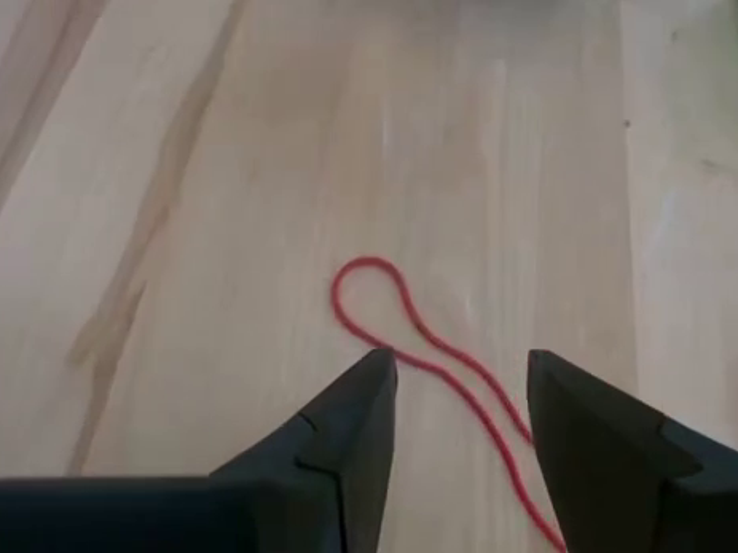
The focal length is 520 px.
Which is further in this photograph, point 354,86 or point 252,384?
point 354,86

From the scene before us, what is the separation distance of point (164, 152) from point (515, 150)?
0.471 ft

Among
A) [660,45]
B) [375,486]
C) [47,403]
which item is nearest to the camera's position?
[375,486]

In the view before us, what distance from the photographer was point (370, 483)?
3.20 inches

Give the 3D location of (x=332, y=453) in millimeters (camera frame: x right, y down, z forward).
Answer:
(-4, 22, 64)

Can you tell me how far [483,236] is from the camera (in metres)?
0.208

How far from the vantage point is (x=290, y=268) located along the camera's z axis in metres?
0.185

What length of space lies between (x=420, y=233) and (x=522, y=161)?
0.210 ft

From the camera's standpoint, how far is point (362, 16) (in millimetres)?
235

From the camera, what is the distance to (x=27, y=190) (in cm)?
17.6

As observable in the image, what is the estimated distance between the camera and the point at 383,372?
0.302ft

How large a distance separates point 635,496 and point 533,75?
0.228 m

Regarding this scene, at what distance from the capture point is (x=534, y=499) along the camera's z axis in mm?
174

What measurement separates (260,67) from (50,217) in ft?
0.314

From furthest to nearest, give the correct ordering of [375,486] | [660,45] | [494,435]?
[660,45] → [494,435] → [375,486]

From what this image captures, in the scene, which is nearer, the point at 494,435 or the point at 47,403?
the point at 47,403

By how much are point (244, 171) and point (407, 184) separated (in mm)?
62

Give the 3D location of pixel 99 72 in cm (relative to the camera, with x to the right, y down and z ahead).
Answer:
(-9.7, -7.4, 19.6)

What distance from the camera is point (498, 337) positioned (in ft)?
0.634

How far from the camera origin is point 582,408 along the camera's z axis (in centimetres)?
7.6

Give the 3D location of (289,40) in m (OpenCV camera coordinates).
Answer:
(-0.033, -0.099, 0.221)

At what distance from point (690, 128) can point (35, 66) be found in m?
0.297

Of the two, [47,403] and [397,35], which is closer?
[47,403]
